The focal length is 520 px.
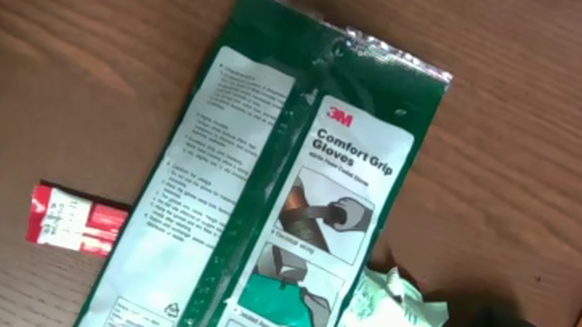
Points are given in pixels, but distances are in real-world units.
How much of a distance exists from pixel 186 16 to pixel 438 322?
0.239 metres

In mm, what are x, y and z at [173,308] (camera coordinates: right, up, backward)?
(-66, -81, -286)

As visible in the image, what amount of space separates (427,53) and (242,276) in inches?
7.66

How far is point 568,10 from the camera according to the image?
395 mm

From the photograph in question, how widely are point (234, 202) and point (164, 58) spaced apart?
0.333 feet

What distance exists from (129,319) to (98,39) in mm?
168

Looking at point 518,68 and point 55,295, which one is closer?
point 55,295

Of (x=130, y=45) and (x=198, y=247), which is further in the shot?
(x=130, y=45)

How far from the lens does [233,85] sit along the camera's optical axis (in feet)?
1.013

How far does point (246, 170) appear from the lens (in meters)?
0.301

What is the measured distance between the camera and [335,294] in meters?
0.298

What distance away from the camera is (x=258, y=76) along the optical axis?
0.312 meters

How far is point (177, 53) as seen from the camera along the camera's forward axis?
32.0 cm

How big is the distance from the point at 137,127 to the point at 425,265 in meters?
0.203

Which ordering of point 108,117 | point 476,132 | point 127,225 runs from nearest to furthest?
point 127,225 → point 108,117 → point 476,132

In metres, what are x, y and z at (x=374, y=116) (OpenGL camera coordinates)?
(0.048, 0.028, -0.318)

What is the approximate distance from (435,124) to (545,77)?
3.60 inches

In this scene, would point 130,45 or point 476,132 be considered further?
point 476,132

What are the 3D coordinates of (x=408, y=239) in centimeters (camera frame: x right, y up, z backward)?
(7.3, -4.9, -34.7)

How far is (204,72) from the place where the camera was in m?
0.310

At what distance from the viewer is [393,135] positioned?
31.9cm

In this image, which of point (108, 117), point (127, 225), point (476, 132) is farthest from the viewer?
point (476, 132)

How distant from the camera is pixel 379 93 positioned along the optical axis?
1.055 feet
